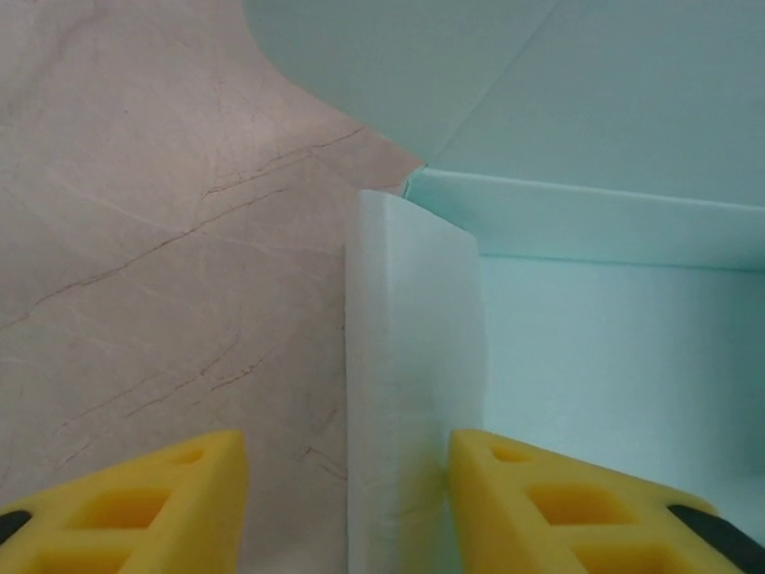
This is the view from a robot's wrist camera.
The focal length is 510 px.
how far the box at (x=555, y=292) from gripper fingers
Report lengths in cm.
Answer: Around 7.8 centimetres
